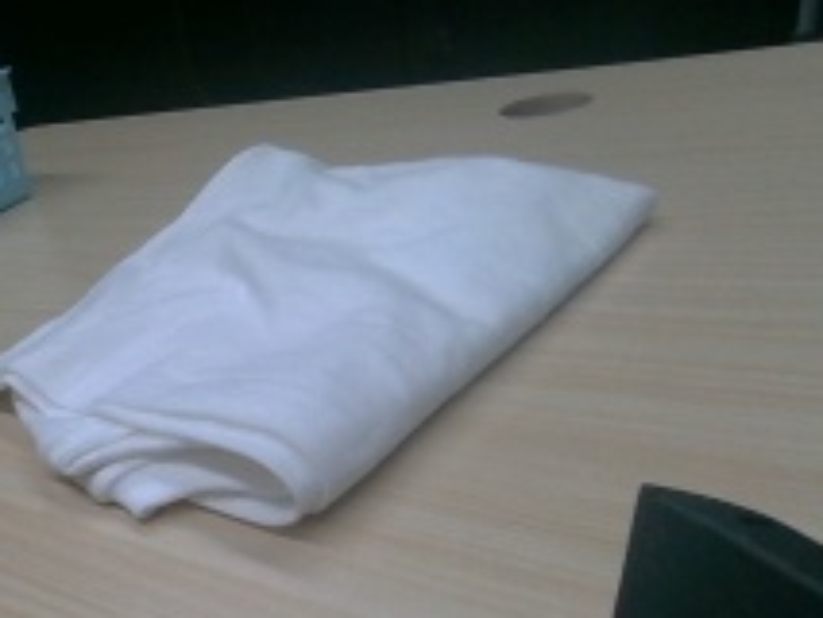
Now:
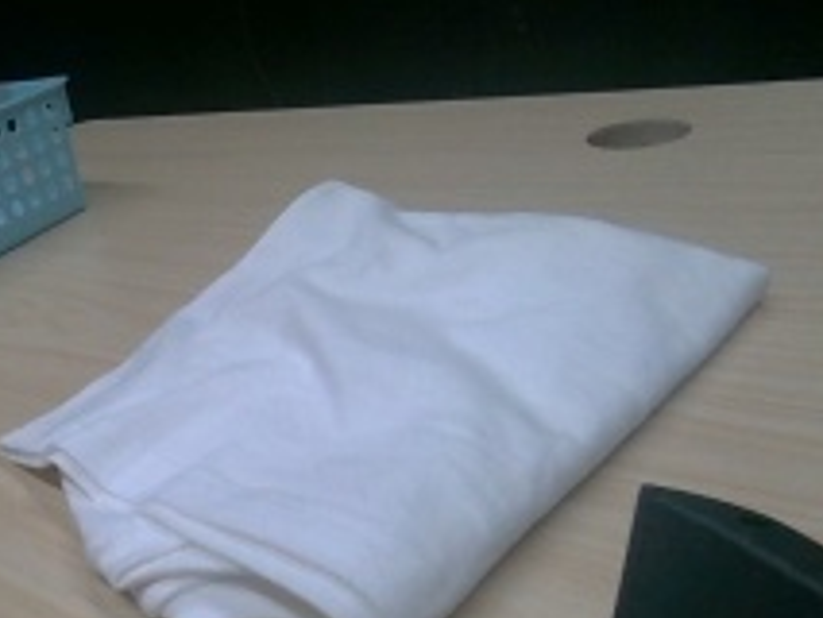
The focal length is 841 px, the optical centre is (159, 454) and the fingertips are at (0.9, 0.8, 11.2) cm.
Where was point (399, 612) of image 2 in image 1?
[327, 457]
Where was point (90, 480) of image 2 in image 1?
[41, 397]
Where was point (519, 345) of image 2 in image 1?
[434, 258]
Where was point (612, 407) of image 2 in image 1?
[516, 299]
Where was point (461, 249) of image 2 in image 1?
[383, 188]
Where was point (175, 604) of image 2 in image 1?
[123, 483]
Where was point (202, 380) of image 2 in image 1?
[146, 307]
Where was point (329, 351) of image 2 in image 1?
[262, 274]
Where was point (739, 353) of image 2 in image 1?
[631, 261]
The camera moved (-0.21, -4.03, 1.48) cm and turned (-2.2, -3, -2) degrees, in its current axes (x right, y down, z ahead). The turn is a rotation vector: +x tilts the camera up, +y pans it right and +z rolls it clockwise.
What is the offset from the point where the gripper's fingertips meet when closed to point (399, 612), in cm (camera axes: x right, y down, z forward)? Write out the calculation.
Match in image 1: (327, 457)
Lens distortion: small
With the camera's turn undone = (327, 457) rotated by (2.2, 3, 2) degrees = (374, 431)
Parallax in y = 431 − 612 = -181 px
Pixels from centre = 431 − 454 = -23 px
Depth = (focal length × move down − pixels from centre × move ahead) ÷ parallax = (841 × (-4.03) − (-23) × 1.48) ÷ (-181) = (-3389.23 − (-34.04)) ÷ (-181) = -3355.19 ÷ (-181) = 18.5 cm
Right of the camera = (x − centre x) × depth ÷ focal length = (399 − 159) × 18.5 ÷ 841 = 5.3 cm
Down from the camera = (y − centre y) × depth ÷ focal length = (612 − 454) × 18.5 ÷ 841 = 3.5 cm
From the fingertips = (right, down, depth) − fingertips = (5.3, 3.5, 18.5) − (0.9, 0.8, 11.2) = (4.4, 2.7, 7.3) cm
Is that point where the fingertips would close? no
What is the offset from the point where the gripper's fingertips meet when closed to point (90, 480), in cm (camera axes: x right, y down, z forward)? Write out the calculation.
Match in image 1: (41, 397)
Lens distortion: small
With the camera's turn undone = (41, 397) rotated by (2.2, 3, 2) degrees = (88, 362)
Parallax in y = 362 − 480 = -118 px
Pixels from centre = 362 − 454 = -92 px
Depth = (focal length × move down − pixels from centre × move ahead) ÷ parallax = (841 × (-4.03) − (-92) × 1.48) ÷ (-118) = (-3389.23 − (-136.16)) ÷ (-118) = -3253.07 ÷ (-118) = 27.6 cm
Right of the camera = (x − centre x) × depth ÷ focal length = (90 − 159) × 27.6 ÷ 841 = -2.3 cm
Down from the camera = (y − centre y) × depth ÷ focal length = (480 − 454) × 27.6 ÷ 841 = 0.9 cm
From the fingertips = (right, down, depth) − fingertips = (-2.3, 0.9, 27.6) − (0.9, 0.8, 11.2) = (-3.2, 0.1, 16.4) cm
Is that point where the fingertips would close? no
